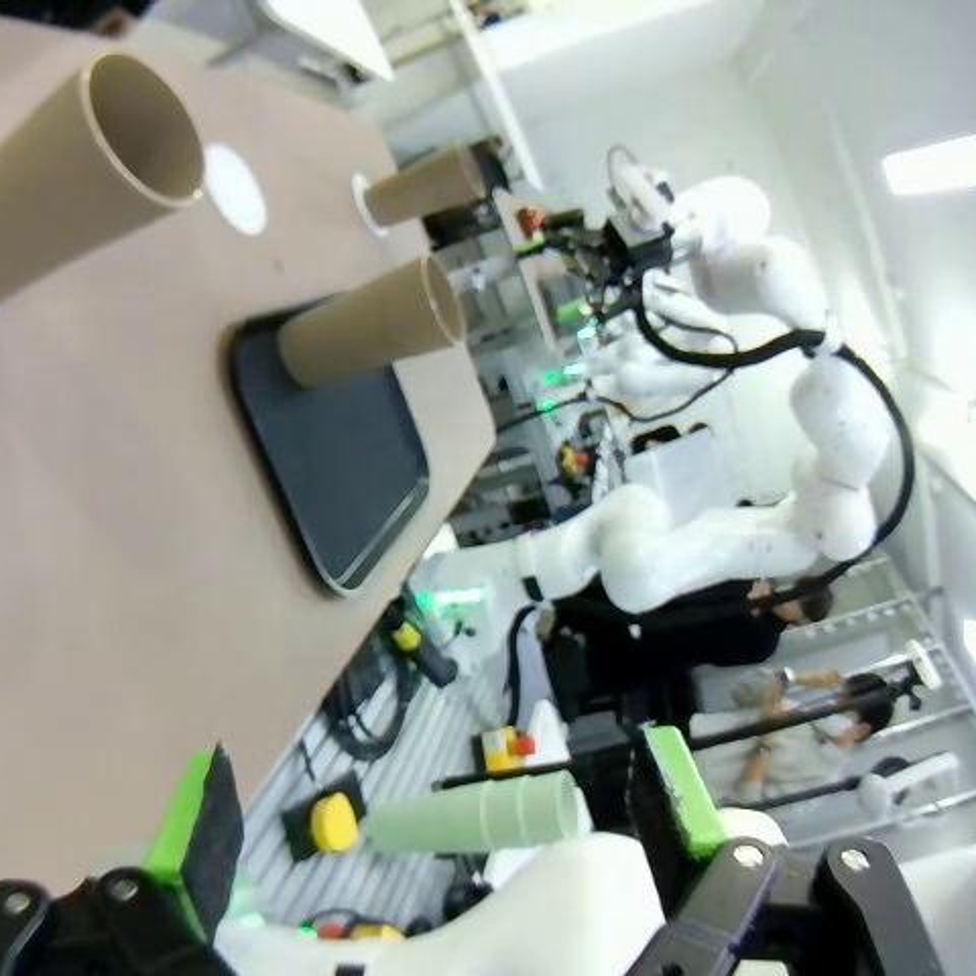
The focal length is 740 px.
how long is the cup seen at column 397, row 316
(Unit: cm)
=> About 17.4 centimetres
